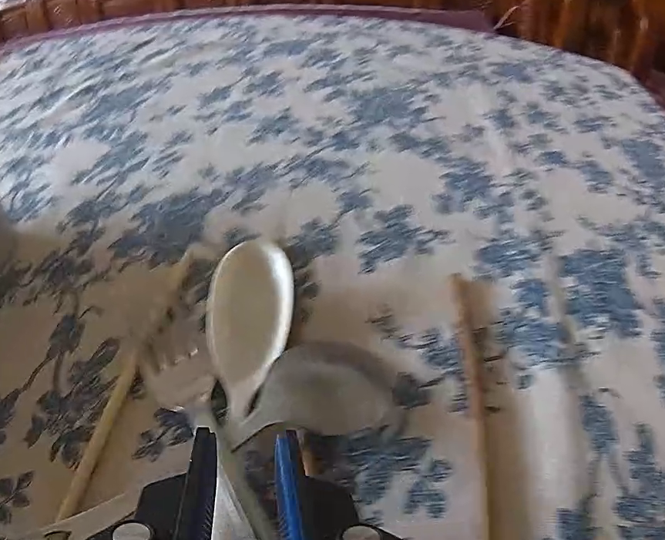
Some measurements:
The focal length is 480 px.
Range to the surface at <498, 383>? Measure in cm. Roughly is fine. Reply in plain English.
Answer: Looking through the camera, the surface at <498, 383> is about 18 cm away.
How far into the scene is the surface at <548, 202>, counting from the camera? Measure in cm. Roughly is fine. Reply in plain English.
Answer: Relative to the camera, the surface at <548, 202> sits at a depth of 27 cm.
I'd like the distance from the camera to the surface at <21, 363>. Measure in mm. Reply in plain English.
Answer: The range from the camera to the surface at <21, 363> is 175 mm.
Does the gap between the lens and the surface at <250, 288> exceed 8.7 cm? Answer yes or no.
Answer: Yes
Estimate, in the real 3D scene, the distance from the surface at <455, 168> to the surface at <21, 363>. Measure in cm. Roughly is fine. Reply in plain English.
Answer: The segment joining the surface at <455, 168> and the surface at <21, 363> has a length of 27 cm.
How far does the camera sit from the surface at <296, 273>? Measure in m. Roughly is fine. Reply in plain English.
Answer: The range from the camera to the surface at <296, 273> is 0.22 m.
